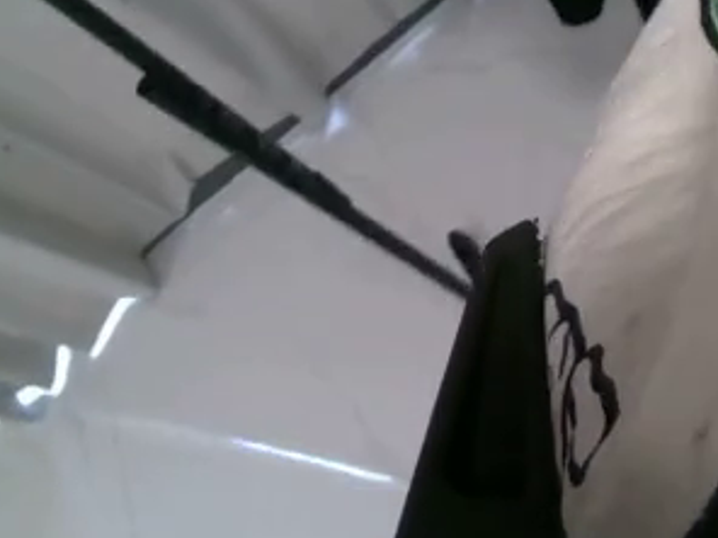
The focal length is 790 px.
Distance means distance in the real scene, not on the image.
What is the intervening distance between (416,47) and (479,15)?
0.145 m

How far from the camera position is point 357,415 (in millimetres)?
1377

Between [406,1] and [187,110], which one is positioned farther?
[406,1]

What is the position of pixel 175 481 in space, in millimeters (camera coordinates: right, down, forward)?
(-340, 407, 1564)

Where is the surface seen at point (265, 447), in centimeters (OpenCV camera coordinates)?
(-16.2, 32.6, 147.0)

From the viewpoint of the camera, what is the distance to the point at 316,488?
137.3 centimetres

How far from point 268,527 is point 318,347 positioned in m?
0.326

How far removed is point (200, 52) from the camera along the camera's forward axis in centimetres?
148.7

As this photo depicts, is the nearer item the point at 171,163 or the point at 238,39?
the point at 238,39

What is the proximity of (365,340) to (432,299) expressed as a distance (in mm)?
150

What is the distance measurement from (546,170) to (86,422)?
1.112 m

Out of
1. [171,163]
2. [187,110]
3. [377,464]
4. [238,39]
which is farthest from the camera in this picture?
[171,163]

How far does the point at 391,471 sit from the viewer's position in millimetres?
1296

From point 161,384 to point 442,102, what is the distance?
31.79 inches

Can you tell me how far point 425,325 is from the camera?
1.361 m

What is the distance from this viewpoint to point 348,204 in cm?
91.7

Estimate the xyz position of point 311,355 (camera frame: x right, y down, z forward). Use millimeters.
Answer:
(-80, 161, 1486)

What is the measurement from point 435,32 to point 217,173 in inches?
22.08

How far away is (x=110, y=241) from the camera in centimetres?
176.1

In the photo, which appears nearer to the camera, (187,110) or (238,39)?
(187,110)

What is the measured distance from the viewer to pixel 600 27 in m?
1.368

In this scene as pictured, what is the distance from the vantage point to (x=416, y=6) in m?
1.604

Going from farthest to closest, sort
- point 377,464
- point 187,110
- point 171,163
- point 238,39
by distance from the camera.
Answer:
point 171,163
point 238,39
point 377,464
point 187,110
